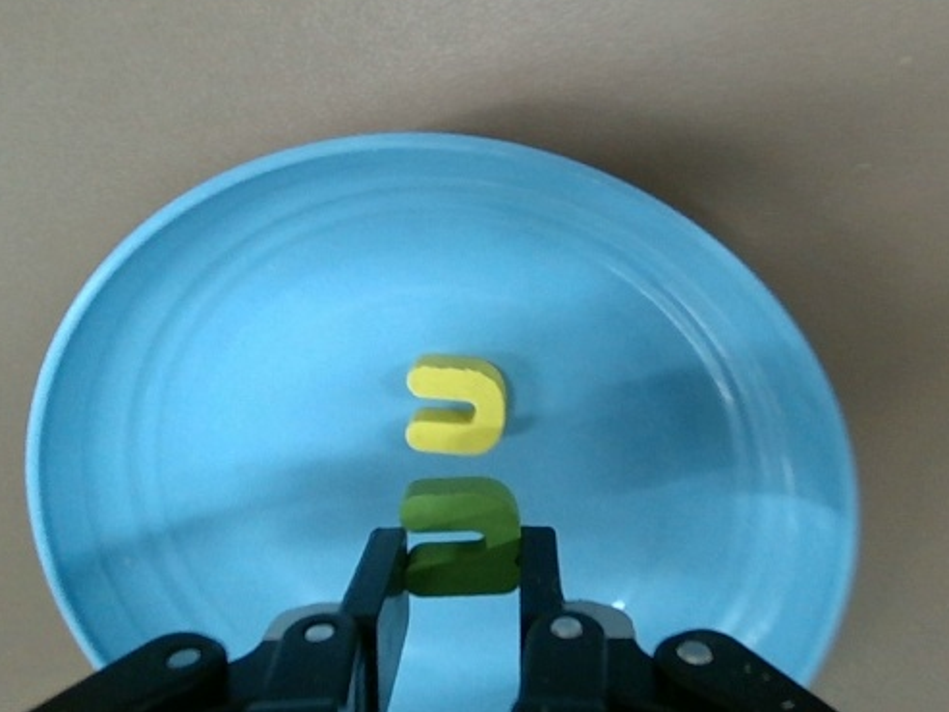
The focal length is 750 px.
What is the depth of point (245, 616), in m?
0.21
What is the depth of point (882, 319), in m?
0.18
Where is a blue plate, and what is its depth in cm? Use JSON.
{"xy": [220, 458], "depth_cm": 19.5}
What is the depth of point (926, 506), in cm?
19.7
